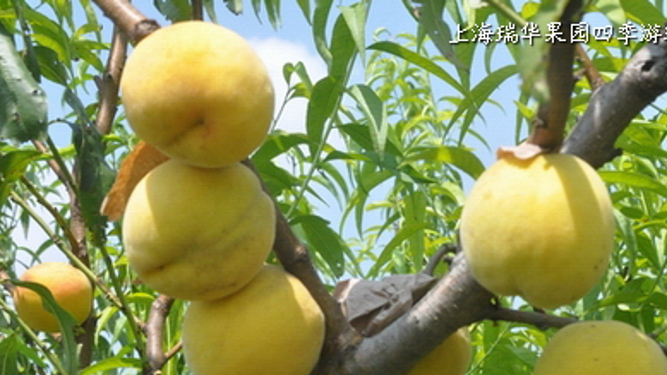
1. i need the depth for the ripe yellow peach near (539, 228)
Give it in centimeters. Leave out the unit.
56.3
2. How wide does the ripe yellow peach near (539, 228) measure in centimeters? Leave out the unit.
6.9
